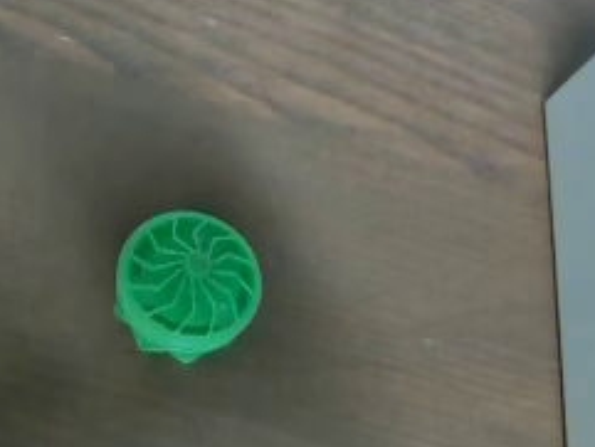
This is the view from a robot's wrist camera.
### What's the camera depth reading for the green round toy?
280mm

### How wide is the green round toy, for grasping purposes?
51mm

